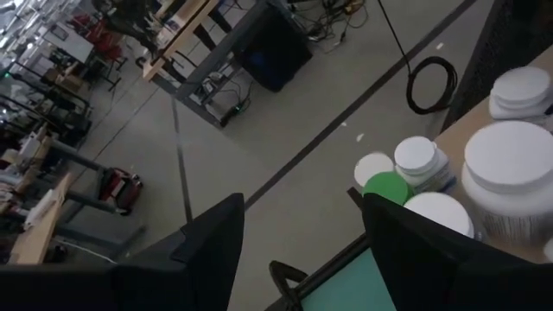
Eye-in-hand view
[request] How much distance separates the camera from the spot at pixel <40, 187>? Use a full sentence.
[reply] The distance between the camera and the spot at pixel <40, 187> comes out to 2.57 m.
[request] The spot at pixel <202, 180> and the spot at pixel <10, 196>: distance? Use a full sentence.
[reply] Measured in 3D, the distance from the spot at pixel <202, 180> to the spot at pixel <10, 196> is 1.62 m.
[request] Need depth of the spot at pixel <436, 104> from the camera. Use a full sentence.
[reply] The spot at pixel <436, 104> lies at roughly 1.41 m from the camera.
[request] Depth reading at the spot at pixel <202, 180>? Use a full sentence.
[reply] The distance from the camera to the spot at pixel <202, 180> is 2.52 m.
[request] Am I right that the spot at pixel <149, 94> is closer to the camera than the spot at pixel <232, 121>, or not?
[reply] no
